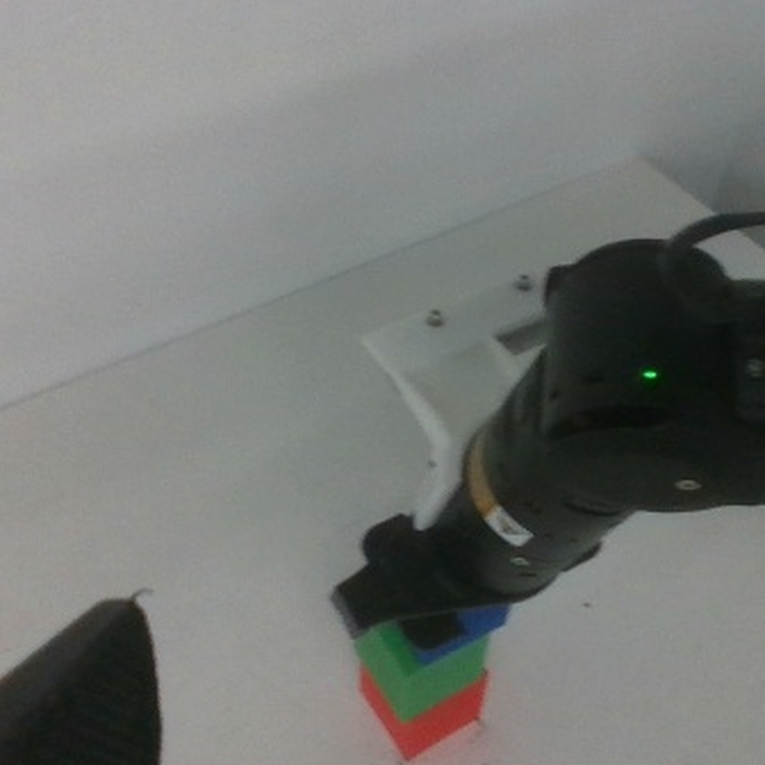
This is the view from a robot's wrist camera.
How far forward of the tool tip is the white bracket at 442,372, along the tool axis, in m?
0.275 m
